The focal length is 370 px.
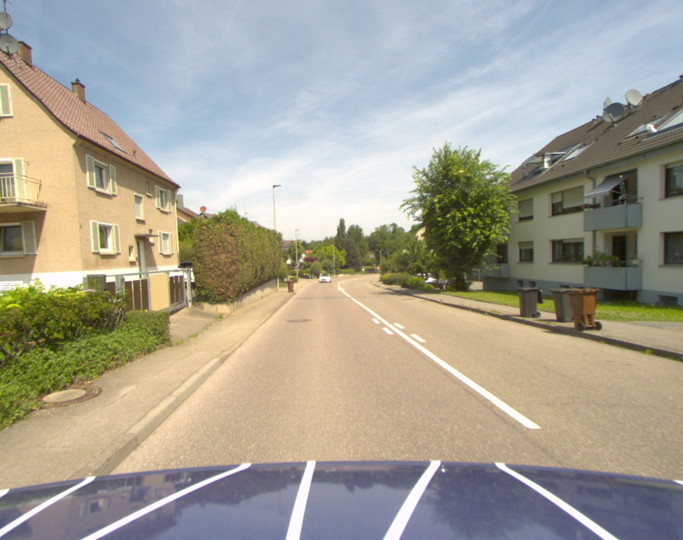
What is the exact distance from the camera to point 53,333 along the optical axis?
4793 mm

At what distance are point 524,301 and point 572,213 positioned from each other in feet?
42.1

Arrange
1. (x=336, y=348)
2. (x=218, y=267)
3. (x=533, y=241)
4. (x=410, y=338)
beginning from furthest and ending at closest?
(x=533, y=241), (x=218, y=267), (x=410, y=338), (x=336, y=348)

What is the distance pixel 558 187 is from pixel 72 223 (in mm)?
23748

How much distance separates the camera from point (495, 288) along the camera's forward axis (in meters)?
28.4

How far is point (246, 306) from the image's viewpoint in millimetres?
16288

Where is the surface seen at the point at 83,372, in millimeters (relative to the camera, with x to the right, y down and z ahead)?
(-3744, 1477, 4973)

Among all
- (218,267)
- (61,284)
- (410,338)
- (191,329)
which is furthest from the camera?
(61,284)

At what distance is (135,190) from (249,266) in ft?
27.7

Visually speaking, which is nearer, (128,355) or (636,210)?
(128,355)

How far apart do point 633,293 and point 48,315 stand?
20060 mm

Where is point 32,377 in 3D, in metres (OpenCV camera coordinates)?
(-3.96, 1.37, 4.35)

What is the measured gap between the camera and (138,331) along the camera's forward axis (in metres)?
6.96

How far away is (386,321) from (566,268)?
13.3m

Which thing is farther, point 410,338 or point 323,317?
point 323,317

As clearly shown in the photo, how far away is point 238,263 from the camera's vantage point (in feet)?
45.0

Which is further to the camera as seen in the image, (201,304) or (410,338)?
(201,304)

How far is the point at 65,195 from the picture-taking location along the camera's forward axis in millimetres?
13670

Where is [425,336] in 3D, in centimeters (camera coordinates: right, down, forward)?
(218, 179, 999)

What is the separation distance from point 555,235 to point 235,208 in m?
17.9

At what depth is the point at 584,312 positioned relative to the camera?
340 inches

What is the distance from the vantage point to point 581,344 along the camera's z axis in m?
8.58

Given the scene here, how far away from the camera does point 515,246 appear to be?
25.7 meters
